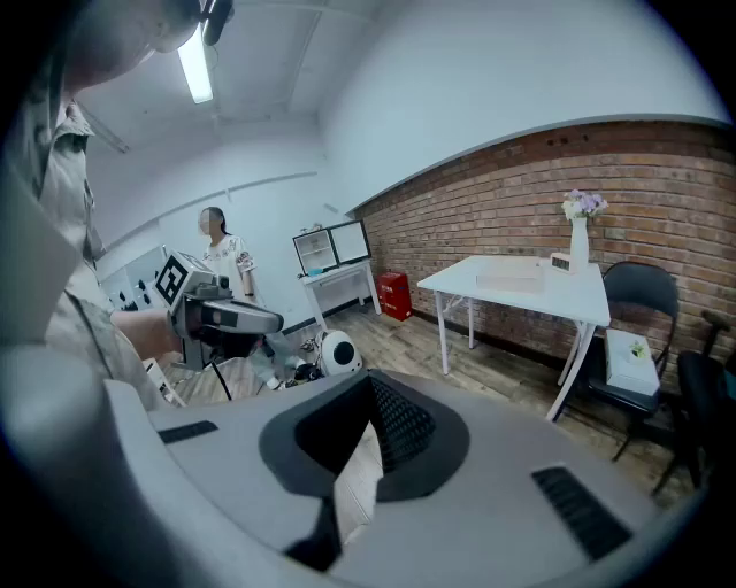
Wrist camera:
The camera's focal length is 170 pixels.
[request] Depth to the thin slab at (510,271), please. Roughly is fine.
[reply] 61 cm.
[request] Depth comparison between the surface at (516,332) and the surface at (343,257): which is farther?
[reply] The surface at (343,257).
[request] The surface at (491,147) and the surface at (253,377): how much farther off is the second one? Roughly is fine.
[reply] 88 cm.
[request] Kindly provide the distance between the thin slab at (510,271) and the surface at (406,182). Roughly is fine.
[reply] 129 cm.
[request] Depth-wise, which is further back, the surface at (406,182) or the surface at (380,247)?
[reply] The surface at (380,247).
[request] Please compute the straight-line distance between the surface at (516,332) and the surface at (349,187). Roughly is fine.
[reply] 239 cm.
